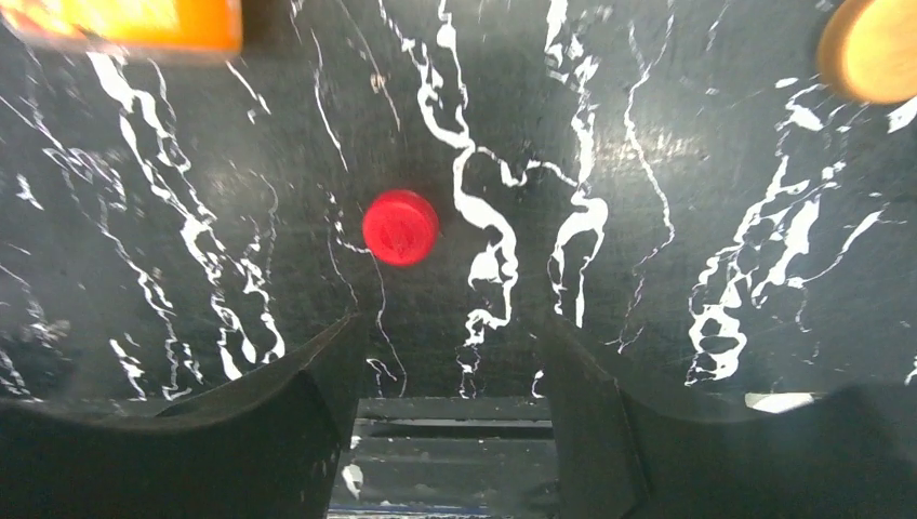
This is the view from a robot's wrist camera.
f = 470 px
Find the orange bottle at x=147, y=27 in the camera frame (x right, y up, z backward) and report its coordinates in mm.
(-86, 65, -128)

